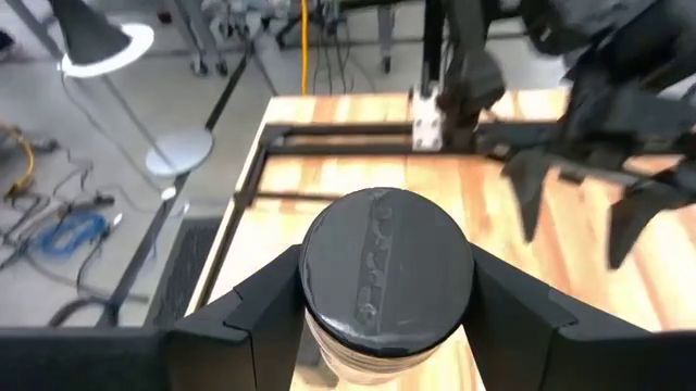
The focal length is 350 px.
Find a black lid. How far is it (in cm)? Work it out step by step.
Position in the image: (387, 262)
Endpoints: (302, 253), (469, 291)
Apparent size = sqrt((469 - 302)**2 + (291 - 253)**2) = 171 px
Physical size ~ 4.2 cm
Depth = focal length * physical size / apparent size = 350 * 4.2 / 171 = 8.6 cm
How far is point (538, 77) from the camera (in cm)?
207.5
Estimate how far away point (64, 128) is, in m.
2.401
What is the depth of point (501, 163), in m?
0.611
